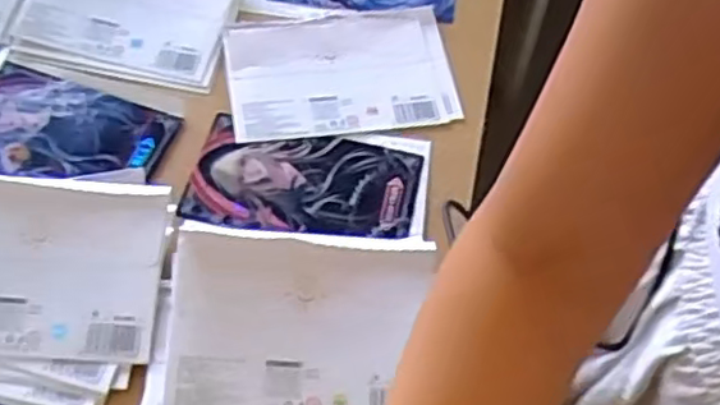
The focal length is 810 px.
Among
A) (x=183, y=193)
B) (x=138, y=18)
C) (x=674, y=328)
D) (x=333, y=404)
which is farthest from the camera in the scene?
(x=138, y=18)

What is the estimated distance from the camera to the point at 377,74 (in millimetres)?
685

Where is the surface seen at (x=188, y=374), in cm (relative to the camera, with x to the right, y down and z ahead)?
(-11.0, 11.1, 51.5)

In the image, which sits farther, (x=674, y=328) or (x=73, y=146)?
(x=73, y=146)

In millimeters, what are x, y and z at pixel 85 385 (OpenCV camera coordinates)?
(-181, 120, 521)

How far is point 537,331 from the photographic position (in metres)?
0.329

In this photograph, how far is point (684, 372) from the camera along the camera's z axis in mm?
459

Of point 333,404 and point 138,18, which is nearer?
point 333,404

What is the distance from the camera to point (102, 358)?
52.8cm

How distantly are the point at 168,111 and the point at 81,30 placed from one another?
0.111 m

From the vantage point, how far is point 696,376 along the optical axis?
0.454 m

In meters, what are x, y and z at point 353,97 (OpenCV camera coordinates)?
(-0.006, -0.087, 0.671)

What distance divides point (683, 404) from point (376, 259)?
201 millimetres

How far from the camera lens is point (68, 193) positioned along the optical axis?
0.558 meters

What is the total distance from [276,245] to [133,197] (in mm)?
112

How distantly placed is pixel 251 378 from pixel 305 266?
3.23 inches

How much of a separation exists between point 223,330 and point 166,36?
29.2cm

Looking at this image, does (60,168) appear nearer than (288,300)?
No

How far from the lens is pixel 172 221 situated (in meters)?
0.576

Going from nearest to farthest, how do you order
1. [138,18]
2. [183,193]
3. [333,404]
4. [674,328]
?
1. [674,328]
2. [333,404]
3. [183,193]
4. [138,18]

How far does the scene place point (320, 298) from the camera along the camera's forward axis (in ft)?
1.790

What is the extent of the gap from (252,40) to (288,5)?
6.1 centimetres

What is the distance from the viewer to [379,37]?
0.706 metres
